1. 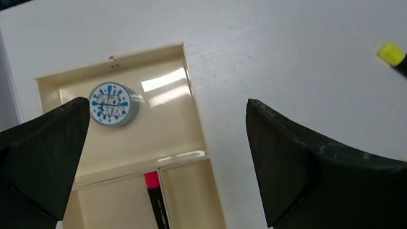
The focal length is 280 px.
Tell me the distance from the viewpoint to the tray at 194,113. The camera is 18.4 inches from the tray at 194,113.
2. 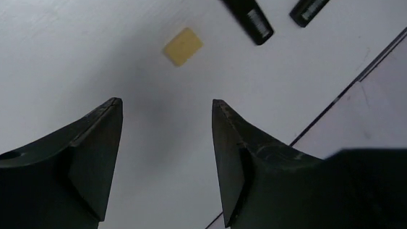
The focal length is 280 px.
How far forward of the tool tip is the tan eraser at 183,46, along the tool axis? Something like 4.3 inches.
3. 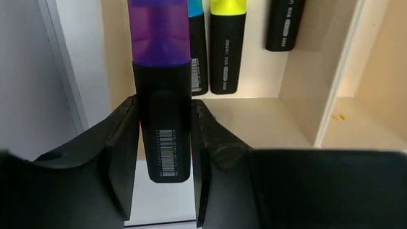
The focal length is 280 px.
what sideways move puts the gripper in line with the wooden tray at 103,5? For the wooden tray at 103,5: 1.4 inches to the left.
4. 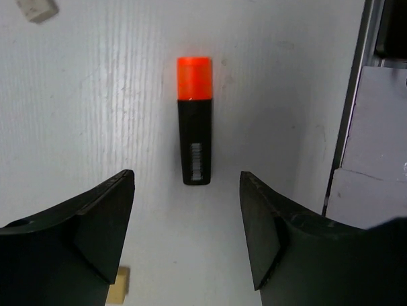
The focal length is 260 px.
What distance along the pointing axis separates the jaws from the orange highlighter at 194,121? 2.6 inches along the approach axis.
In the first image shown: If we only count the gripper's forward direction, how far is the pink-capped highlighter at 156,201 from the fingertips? Something like 1.7 inches.
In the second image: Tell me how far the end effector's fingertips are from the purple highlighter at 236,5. Around 6.3 inches, I'd say.
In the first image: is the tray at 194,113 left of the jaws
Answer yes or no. no
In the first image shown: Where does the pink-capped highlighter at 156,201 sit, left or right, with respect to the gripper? The pink-capped highlighter at 156,201? left.
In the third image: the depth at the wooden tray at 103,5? The depth is 6.3 inches.
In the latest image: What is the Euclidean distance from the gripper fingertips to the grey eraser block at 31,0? approx 6.8 inches
